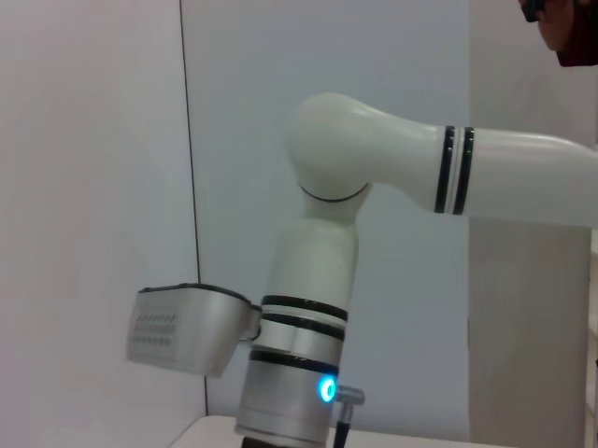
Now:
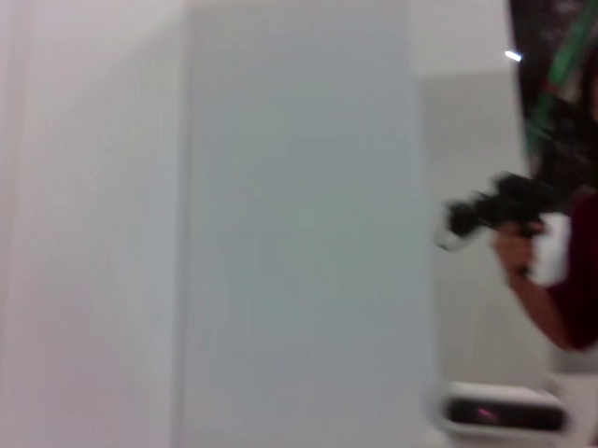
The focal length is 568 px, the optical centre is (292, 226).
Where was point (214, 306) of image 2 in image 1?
[207, 88]
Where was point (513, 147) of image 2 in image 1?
out of view
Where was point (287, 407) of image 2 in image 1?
[293, 190]
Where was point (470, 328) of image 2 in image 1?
[499, 91]
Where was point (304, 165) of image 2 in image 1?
out of view
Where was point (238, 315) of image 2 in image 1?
[234, 96]
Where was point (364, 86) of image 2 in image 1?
out of view
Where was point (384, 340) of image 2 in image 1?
[396, 114]
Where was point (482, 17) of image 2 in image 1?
out of view
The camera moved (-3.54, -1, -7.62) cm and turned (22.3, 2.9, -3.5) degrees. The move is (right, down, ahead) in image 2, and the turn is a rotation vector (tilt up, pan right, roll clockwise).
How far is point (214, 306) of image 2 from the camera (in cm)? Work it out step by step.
In image 1: (207, 88)
Lens distortion: small
With the camera's turn undone = (207, 88) rotated by (-22.3, -2.9, 3.5) degrees = (181, 306)
Disparity in x = 181 − 214 = -33 px
Pixels from centre = 181 − 292 = -111 px
Depth = (focal length × move right − pixels from centre × move ahead) ÷ disparity = (568 × (-3.54) − (-111) × (-7.62)) ÷ (-33) = (-2010.72 − 845.82) ÷ (-33) = -2856.54 ÷ (-33) = 86.6 cm
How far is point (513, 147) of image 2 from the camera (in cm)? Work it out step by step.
In image 1: out of view, so can't triangulate
Estimated depth ≈ 178.2 cm
